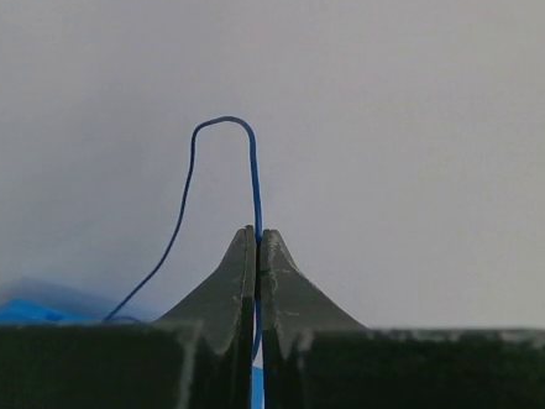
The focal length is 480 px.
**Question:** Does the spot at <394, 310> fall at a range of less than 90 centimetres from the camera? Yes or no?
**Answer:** yes

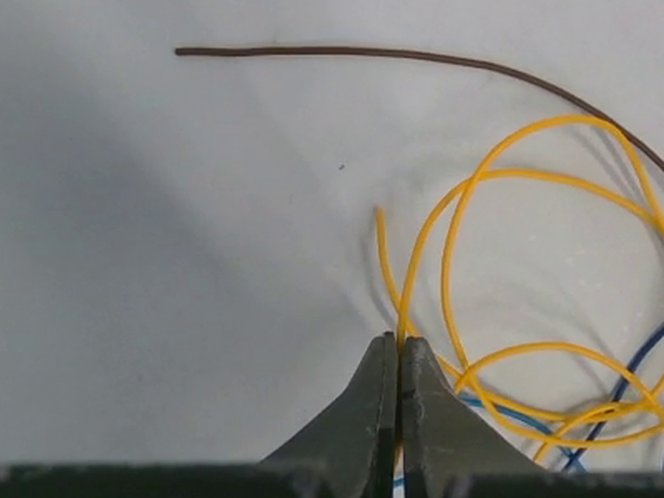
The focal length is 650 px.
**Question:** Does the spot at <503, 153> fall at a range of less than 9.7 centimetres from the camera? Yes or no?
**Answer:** no

